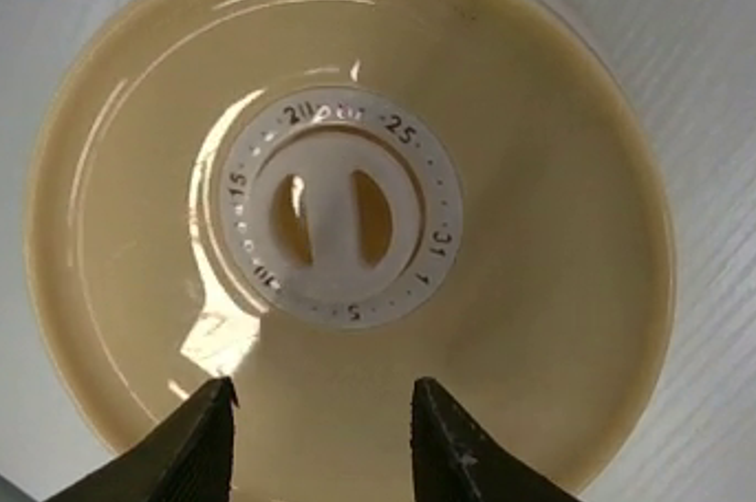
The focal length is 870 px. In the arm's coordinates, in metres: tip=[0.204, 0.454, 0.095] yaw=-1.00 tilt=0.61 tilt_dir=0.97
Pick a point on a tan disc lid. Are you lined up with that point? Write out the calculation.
Tan disc lid: pixel (342, 172)
Going straight down, the gripper lands at: (331, 369)
Offset right in the image ≈ 0.002 m
Offset up in the image ≈ 0.037 m
Image right, in the arm's axes = (cos(yaw), sin(yaw)) = (cos(-1.00), sin(-1.00)) = (0.540, -0.841)
Image up, in the arm's axes = (-sin(yaw), cos(yaw)) = (0.841, 0.540)
Move = offset right × image right + offset up × image up = 0.002 × (0.540, -0.841) + 0.037 × (0.841, 0.540) = (0.032, 0.018) m
New position = tip + move = (0.204, 0.454) + (0.032, 0.018) = (0.236, 0.472) m
Length of the move = √(0.032² + 0.018²) = 0.037 m
Lined up (within 0.02 m)? 0.037 ≥ 0.02, so no
